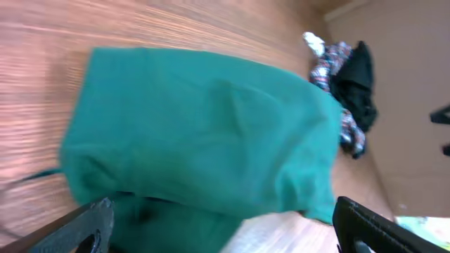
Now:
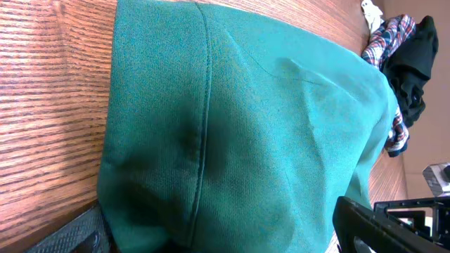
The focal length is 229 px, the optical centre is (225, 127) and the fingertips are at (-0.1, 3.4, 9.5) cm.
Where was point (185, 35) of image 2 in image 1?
[131, 69]
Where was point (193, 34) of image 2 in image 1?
[135, 69]
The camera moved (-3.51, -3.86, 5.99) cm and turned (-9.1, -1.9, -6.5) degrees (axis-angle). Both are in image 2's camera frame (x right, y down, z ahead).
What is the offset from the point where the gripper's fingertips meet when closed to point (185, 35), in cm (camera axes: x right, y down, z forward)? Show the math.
In image 1: (131, 69)
Lens distortion: too large to triangulate
Depth by eye ≈ 10.7 cm
Right of the camera = (x − centre x) × depth ÷ focal length = (185 − 225) × 10.7 ÷ 229 = -1.9 cm
Down from the camera = (y − centre y) × depth ÷ focal length = (35 − 127) × 10.7 ÷ 229 = -4.3 cm
From the fingertips = (right, down, depth) − fingertips = (-1.9, -4.3, 10.7) − (-0.1, 3.4, 9.5) = (-1.8, -7.7, 1.2) cm
Between the fingers? no
